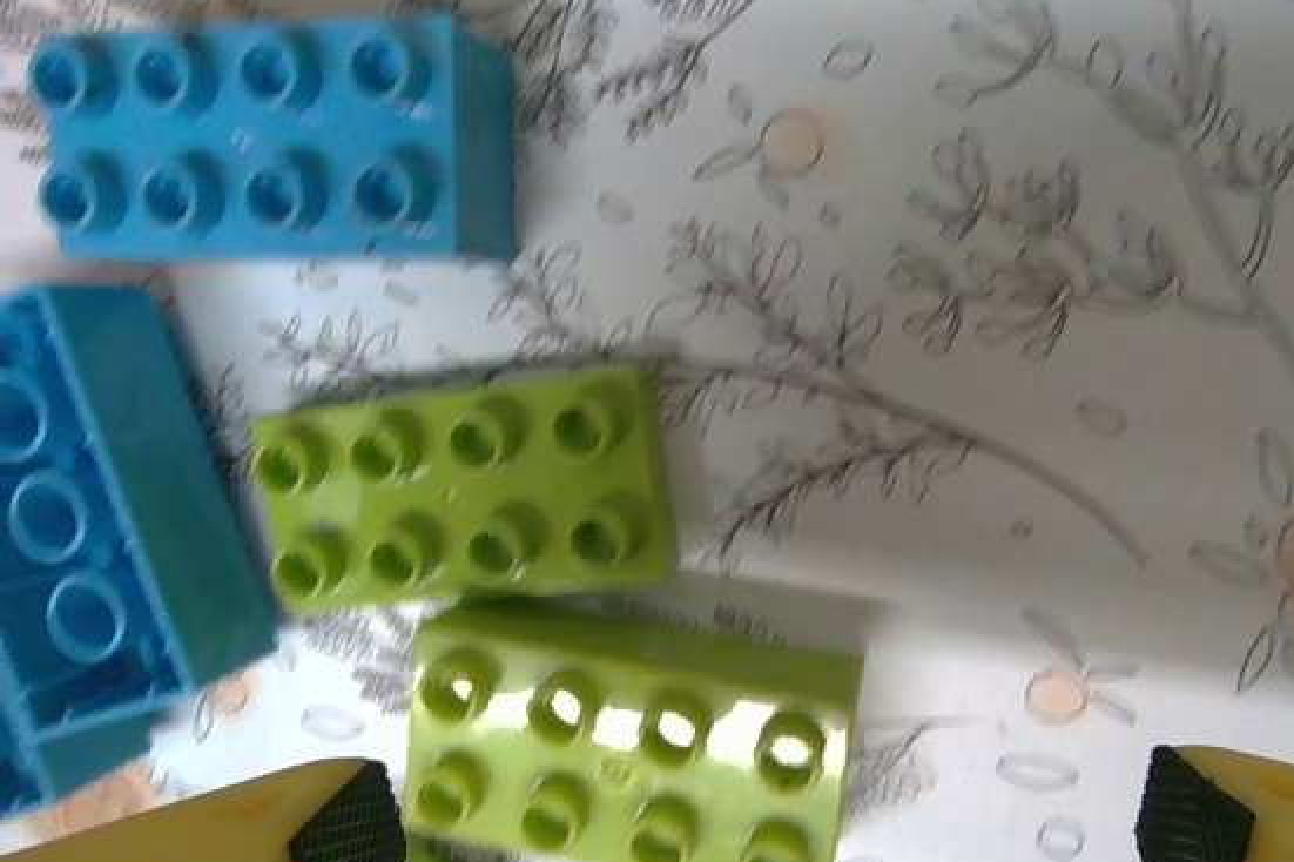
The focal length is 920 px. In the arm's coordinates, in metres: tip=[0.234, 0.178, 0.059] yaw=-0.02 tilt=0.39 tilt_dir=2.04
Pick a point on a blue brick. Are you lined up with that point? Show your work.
Blue brick: pixel (109, 503)
Where the gripper would land: (810, 688)
Offset right in the picture: about -0.108 m
Offset up in the picture: about 0.024 m
Picture right, in the arm's axes = (cos(yaw), sin(yaw)) = (cos(-0.02), sin(-0.02)) = (1.000, -0.020)
Picture up, in the arm's axes = (-sin(yaw), cos(yaw)) = (0.020, 1.000)
Move = offset right * picture right + offset up * picture up = -0.108 * (1.000, -0.020) + 0.024 * (0.020, 1.000) = (-0.108, 0.026) m
Goal = tip + move = (0.234, 0.178) + (-0.108, 0.026) = (0.126, 0.204) m
Distance to move = sqrt((-0.108)^2 + 0.026^2) = 0.111 m
Lined up (within 0.02 m)? 0.111 >= 0.02, so no
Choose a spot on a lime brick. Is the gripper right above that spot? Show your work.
Lime brick: pixel (630, 757)
Where the gripper would land: (810, 688)
Offset right in the picture: about -0.026 m
Offset up in the picture: about -0.012 m
Picture right, in the arm's axes = (cos(yaw), sin(yaw)) = (cos(-0.02), sin(-0.02)) = (1.000, -0.020)
Picture up, in the arm's axes = (-sin(yaw), cos(yaw)) = (0.020, 1.000)
Move = offset right * picture right + offset up * picture up = -0.026 * (1.000, -0.020) + (-0.012) * (0.020, 1.000) = (-0.026, -0.011) m
Goal = tip + move = (0.234, 0.178) + (-0.026, -0.011) = (0.208, 0.167) m
Distance to move = sqrt((-0.026)^2 + (-0.011)^2) = 0.028 m
Lined up (within 0.02 m)? 0.028 >= 0.02, so no
